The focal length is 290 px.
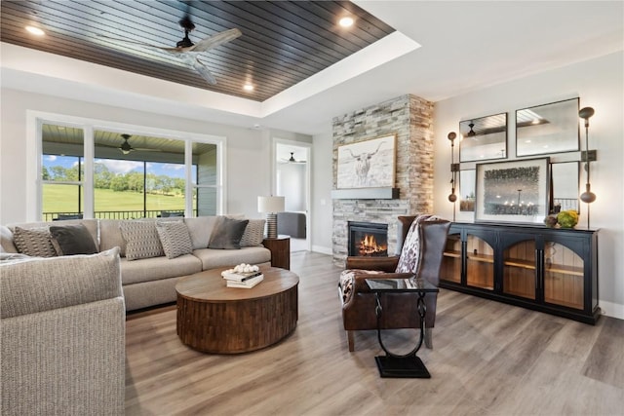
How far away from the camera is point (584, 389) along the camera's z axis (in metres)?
1.86

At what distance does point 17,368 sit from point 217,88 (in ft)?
14.1

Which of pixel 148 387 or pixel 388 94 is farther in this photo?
pixel 388 94

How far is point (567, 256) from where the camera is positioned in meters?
3.18

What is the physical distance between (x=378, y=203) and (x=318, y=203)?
2.24 metres

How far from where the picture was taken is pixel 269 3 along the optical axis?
2561 mm

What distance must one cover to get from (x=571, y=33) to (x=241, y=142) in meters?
4.96

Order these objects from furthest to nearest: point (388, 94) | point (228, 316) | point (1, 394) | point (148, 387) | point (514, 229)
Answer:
1. point (388, 94)
2. point (514, 229)
3. point (228, 316)
4. point (148, 387)
5. point (1, 394)

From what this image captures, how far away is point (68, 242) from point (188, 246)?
1215 millimetres

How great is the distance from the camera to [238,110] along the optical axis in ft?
16.4

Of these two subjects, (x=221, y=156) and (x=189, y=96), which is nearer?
(x=189, y=96)

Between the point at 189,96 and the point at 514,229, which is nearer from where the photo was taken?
the point at 514,229

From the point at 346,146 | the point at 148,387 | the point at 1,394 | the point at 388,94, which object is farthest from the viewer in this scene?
the point at 346,146

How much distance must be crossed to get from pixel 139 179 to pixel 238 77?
243 centimetres

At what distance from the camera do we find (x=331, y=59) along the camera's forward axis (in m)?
3.60

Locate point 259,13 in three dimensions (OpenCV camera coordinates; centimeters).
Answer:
(-48, -181, 269)

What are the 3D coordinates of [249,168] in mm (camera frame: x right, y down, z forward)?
(-1284, -816, 5918)

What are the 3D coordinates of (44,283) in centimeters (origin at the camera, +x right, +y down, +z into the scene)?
(-105, 30, 113)

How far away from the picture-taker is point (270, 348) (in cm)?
234

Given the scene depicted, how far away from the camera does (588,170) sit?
10.1 ft

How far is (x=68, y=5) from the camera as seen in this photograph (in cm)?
258

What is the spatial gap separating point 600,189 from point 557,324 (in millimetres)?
1512

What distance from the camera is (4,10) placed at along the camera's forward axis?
8.69 feet
